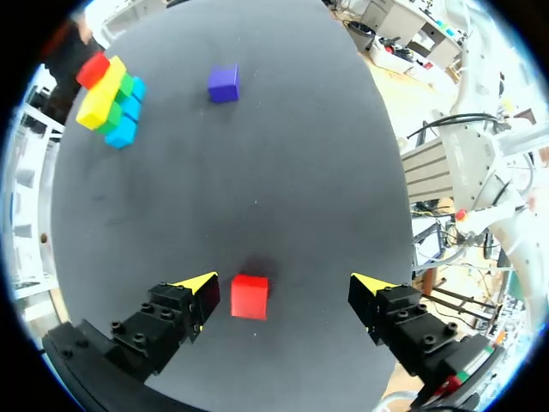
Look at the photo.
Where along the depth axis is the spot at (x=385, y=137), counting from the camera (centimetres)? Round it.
19
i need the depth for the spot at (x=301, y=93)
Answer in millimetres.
183
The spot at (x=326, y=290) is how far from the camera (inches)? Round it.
7
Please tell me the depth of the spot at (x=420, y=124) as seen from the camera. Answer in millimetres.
1061
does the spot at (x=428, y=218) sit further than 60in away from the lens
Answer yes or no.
No.
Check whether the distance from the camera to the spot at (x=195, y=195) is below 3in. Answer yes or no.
No.
